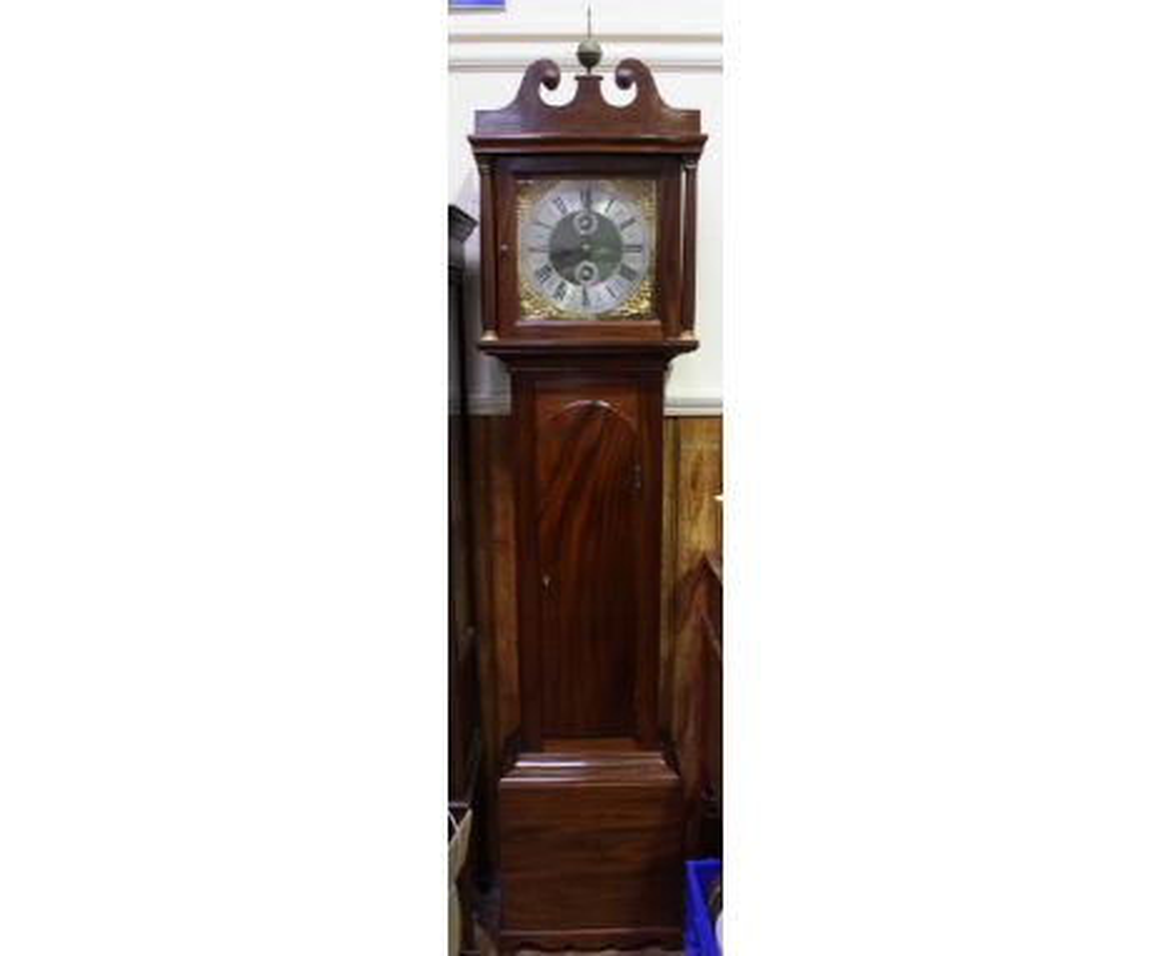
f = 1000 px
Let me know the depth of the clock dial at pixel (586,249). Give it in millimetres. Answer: about 2043 mm
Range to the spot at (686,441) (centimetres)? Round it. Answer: about 243 cm
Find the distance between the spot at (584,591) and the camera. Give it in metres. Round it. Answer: about 2.11 m
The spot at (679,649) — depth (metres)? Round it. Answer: about 2.46 m
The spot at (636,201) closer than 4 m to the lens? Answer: yes
